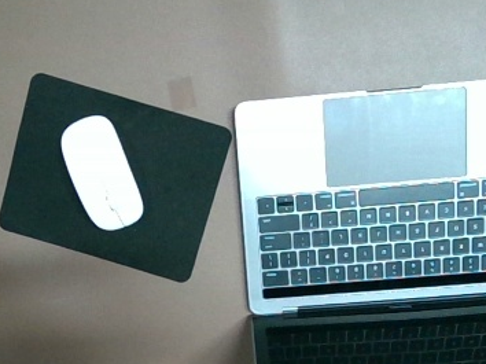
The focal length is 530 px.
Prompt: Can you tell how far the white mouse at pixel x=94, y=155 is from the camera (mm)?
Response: Approximately 510 mm

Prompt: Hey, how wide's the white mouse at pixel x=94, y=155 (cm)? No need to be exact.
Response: Approximately 6 cm

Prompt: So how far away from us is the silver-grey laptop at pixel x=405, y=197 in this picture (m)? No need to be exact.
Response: Approximately 0.51 m

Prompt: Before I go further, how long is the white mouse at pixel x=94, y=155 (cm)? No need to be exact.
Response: Approximately 11 cm

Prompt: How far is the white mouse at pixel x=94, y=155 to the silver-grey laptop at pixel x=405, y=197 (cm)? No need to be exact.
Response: Approximately 30 cm

